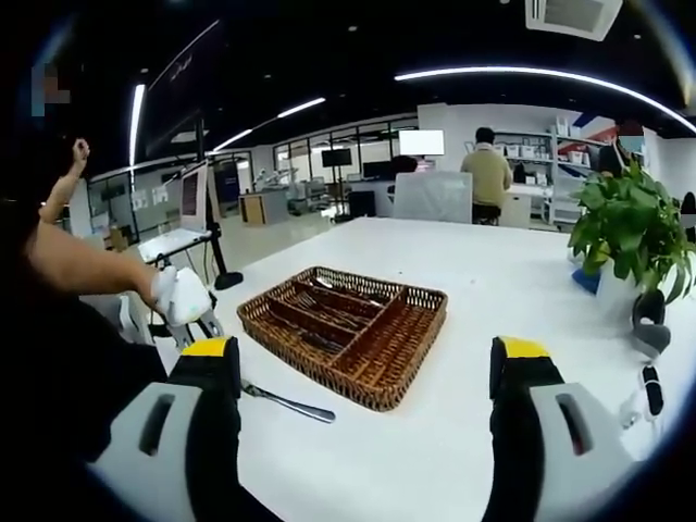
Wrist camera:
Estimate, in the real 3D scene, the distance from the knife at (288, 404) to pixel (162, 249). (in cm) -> Roughly 63.2 centimetres
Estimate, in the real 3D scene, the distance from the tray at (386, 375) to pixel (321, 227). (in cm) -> Roughly 435.7 centimetres
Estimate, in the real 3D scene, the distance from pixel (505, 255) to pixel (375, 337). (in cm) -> Roughly 55.6 centimetres
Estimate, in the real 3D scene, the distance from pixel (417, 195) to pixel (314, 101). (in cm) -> Roughly 424.4 centimetres
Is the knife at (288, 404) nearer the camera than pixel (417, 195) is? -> Yes
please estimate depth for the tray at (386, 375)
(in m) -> Roughly 0.298 metres
